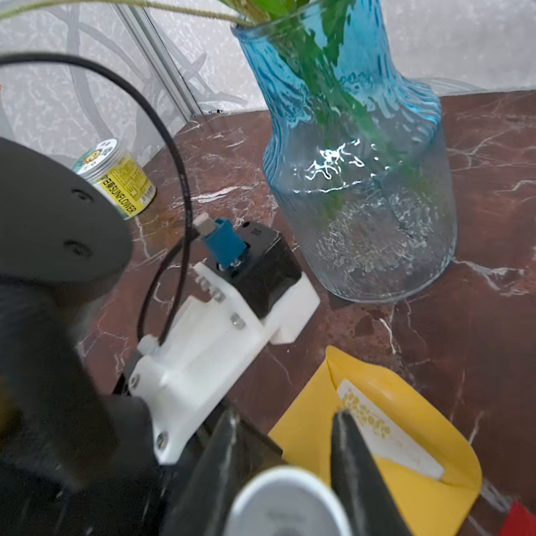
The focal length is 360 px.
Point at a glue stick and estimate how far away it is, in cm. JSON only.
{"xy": [284, 502], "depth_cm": 6.7}
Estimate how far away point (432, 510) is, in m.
0.183
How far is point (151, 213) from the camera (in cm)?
51.3
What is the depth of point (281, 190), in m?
0.234
